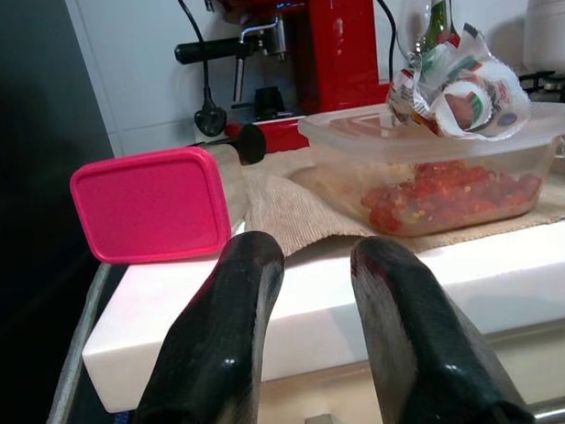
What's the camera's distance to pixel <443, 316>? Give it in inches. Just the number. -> 2.5
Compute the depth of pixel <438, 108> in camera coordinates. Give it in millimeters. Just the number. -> 146
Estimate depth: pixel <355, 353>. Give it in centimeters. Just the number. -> 17.0
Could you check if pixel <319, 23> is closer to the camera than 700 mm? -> yes
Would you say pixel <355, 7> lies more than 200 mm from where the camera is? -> yes
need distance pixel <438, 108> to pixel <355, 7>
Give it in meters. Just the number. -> 0.385
